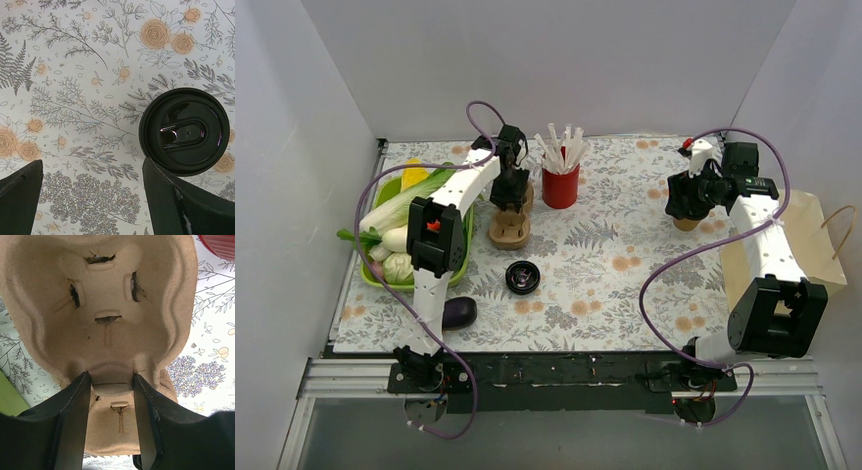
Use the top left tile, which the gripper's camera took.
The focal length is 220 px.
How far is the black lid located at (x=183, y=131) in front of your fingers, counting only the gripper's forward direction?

Approximately 5.8cm.

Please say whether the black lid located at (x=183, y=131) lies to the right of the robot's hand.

Yes.

